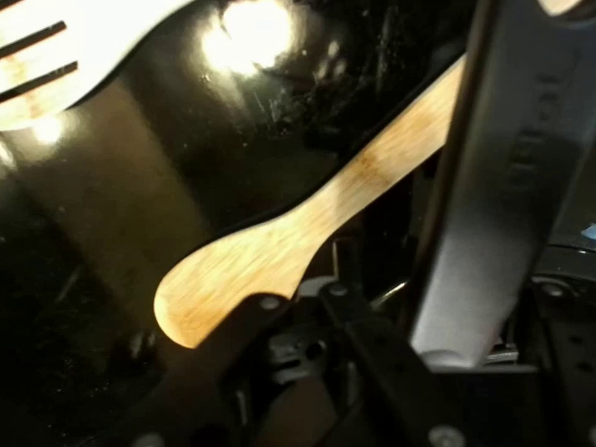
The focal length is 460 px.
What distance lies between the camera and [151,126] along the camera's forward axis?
21.0 centimetres

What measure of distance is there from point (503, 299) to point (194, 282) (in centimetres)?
16.1

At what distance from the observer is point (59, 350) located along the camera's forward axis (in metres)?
0.279

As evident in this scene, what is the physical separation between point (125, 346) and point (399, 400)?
23.4 cm

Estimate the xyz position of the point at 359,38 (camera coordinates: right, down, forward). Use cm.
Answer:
(2.5, -7.6, 18.4)

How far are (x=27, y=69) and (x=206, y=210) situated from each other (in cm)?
9.2

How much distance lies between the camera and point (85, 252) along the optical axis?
9.66 inches

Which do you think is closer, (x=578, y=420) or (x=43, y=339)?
(x=578, y=420)

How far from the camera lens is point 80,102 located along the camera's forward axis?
0.683 ft

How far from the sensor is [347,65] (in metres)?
0.190

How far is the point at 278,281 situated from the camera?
23.6 centimetres

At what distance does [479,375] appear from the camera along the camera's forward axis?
0.092 meters

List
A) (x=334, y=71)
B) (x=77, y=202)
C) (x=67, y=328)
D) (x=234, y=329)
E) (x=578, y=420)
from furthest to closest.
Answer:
(x=67, y=328) → (x=77, y=202) → (x=334, y=71) → (x=234, y=329) → (x=578, y=420)

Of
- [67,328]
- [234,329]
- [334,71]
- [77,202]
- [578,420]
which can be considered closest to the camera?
[578,420]

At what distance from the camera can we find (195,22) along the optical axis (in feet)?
0.617

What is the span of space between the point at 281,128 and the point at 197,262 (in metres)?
0.082

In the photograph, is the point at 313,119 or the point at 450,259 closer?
the point at 450,259

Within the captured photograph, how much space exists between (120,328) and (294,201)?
0.129 metres

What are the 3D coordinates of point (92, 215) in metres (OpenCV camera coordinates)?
(-0.101, -0.004, 0.235)

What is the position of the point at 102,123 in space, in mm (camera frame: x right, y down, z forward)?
(-86, -45, 212)

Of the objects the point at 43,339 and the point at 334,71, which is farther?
the point at 43,339

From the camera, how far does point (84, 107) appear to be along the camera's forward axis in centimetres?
20.9

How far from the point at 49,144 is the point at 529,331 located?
0.212m
